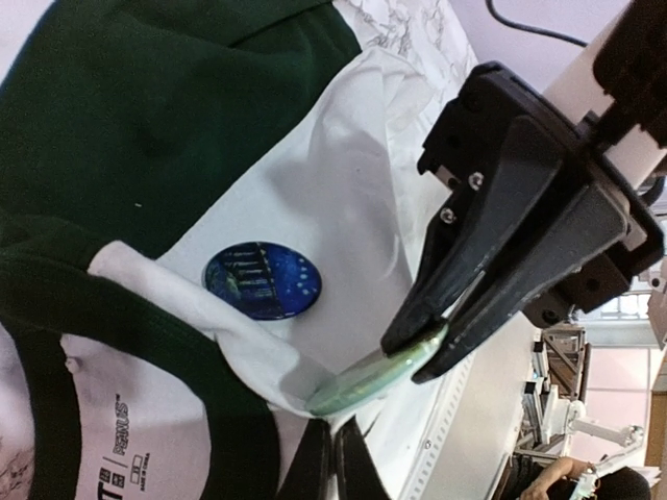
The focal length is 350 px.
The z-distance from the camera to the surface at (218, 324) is 9.5 cm.
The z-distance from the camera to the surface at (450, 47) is 42.3 cm.
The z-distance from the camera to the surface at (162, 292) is 9.0 cm.
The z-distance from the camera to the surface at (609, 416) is 218.2 cm.
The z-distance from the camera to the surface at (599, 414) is 223.4 cm.
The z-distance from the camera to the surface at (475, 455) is 45.2 cm.
